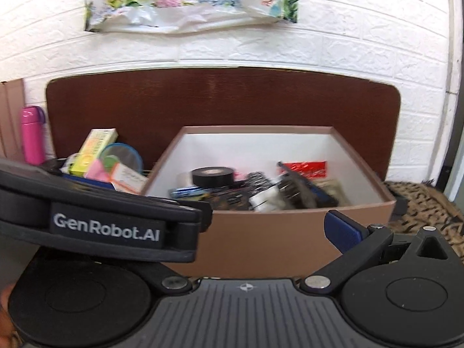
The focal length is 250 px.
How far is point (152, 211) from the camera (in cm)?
7.4
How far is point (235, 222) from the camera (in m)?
0.238
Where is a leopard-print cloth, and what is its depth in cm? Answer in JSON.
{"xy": [428, 207], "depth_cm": 39.9}
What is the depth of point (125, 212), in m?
0.069
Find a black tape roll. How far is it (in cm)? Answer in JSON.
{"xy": [208, 178], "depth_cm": 38.5}
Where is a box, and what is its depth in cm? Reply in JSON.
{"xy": [242, 244], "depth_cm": 25.3}
